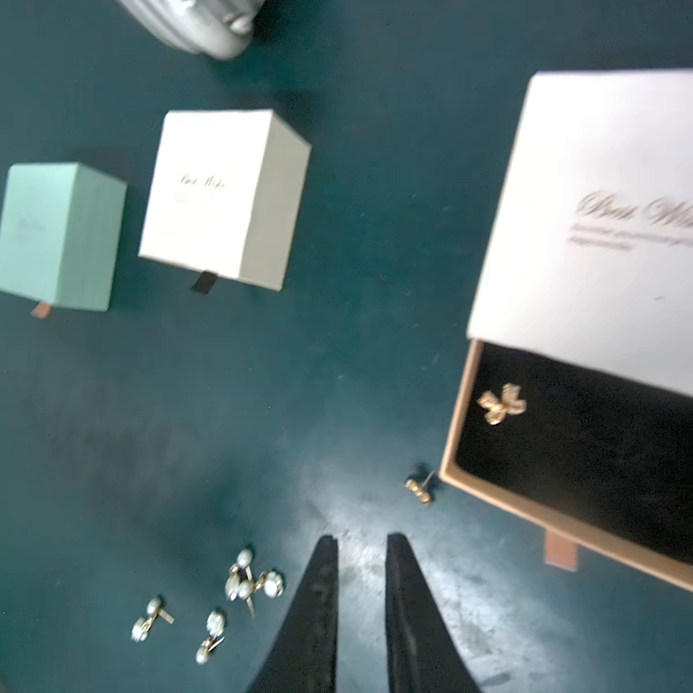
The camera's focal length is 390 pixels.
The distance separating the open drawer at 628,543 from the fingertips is 10 cm.
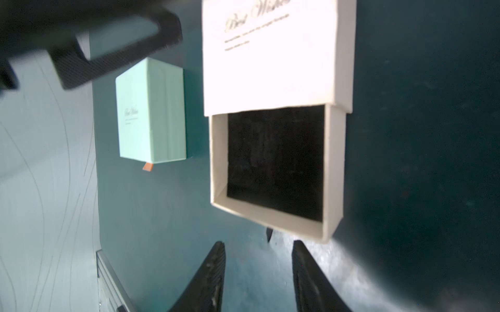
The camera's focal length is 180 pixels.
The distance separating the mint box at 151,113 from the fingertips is 15 cm.
